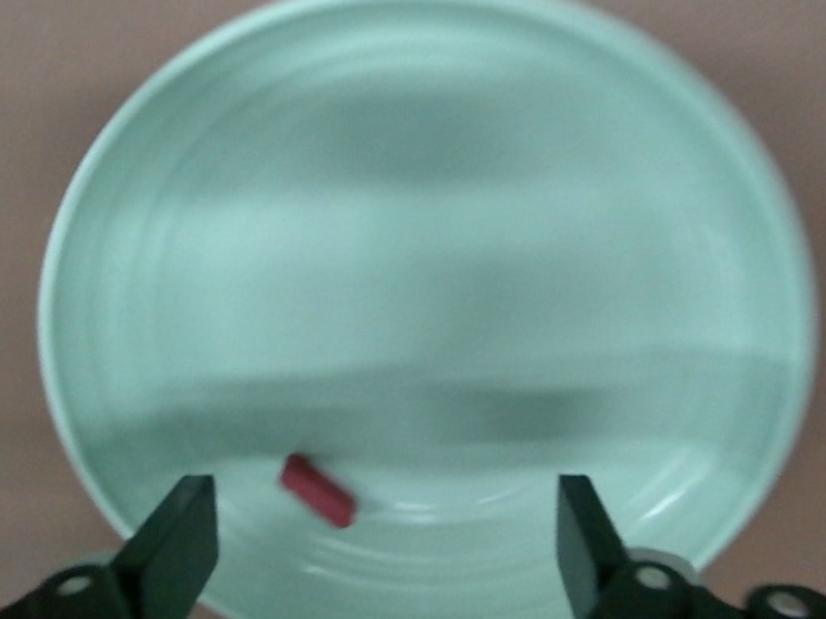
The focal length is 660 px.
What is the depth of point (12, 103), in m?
0.173
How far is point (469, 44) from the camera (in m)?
0.155
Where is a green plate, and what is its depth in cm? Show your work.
Location: (429, 233)
Endpoints: (39, 311), (813, 311)
Size in the image = 813 - 39 = 774 px
Actual size ≈ 19.5 cm
Distance from the camera = focal length * actual size / size in the image = 660 * 19.5 / 774 = 16.6 cm
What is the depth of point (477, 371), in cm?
19.0
